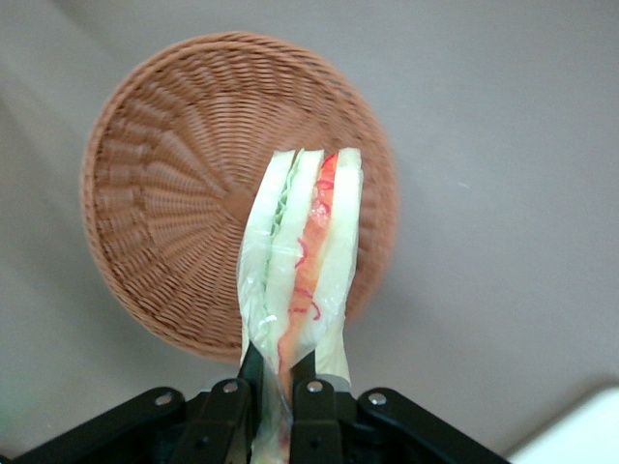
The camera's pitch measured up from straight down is 11°.
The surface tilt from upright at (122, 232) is 31°.
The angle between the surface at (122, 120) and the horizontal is 58°.
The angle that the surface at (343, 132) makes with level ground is 59°.
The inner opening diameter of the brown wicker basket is 27.2 cm.
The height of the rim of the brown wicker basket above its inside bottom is 4.3 cm.
